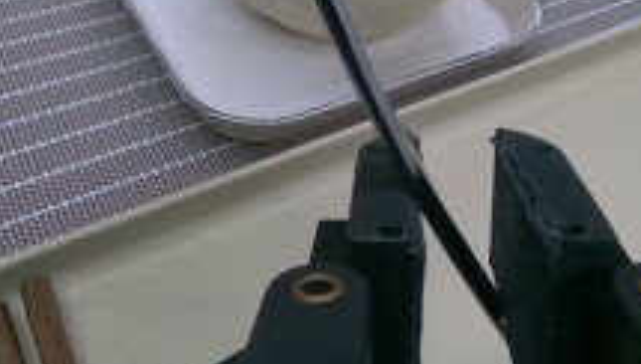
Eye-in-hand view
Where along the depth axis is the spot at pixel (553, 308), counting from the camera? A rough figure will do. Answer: Around 3 in.
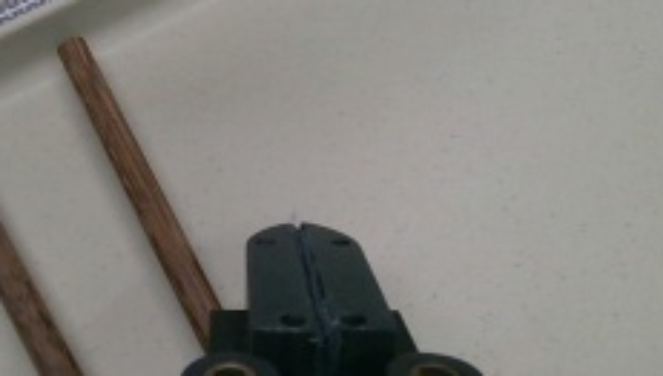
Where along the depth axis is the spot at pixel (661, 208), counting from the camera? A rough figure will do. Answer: Around 5 in.
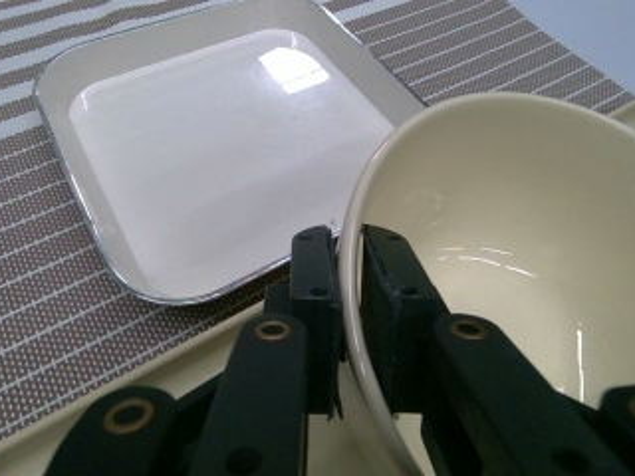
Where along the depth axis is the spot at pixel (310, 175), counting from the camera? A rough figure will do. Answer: Around 7 in.
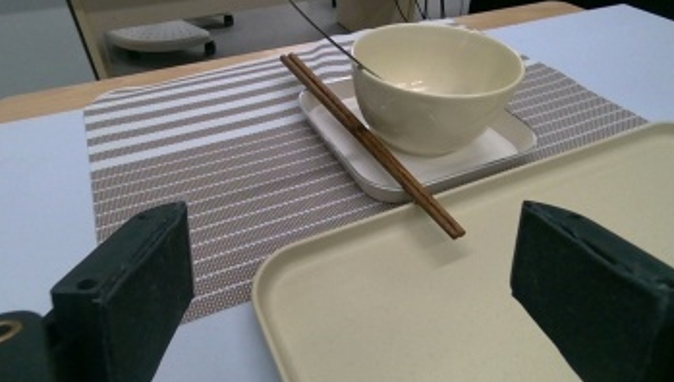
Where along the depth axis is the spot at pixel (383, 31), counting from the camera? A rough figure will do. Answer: Around 13 in.
